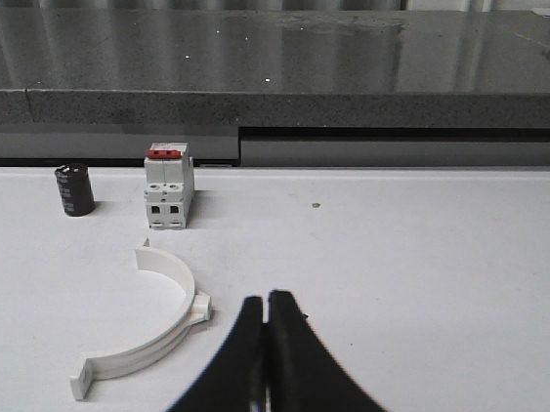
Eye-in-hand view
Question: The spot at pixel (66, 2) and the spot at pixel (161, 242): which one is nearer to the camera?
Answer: spot at pixel (161, 242)

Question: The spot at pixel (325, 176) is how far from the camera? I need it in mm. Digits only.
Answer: 567

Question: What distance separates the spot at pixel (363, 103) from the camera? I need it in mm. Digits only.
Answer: 524

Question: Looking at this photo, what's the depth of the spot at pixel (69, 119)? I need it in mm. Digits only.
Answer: 531

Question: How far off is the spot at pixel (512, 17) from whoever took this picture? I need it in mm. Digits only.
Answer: 954

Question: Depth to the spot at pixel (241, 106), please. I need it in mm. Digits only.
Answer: 526

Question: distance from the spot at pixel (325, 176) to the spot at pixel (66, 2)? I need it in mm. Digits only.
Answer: 785

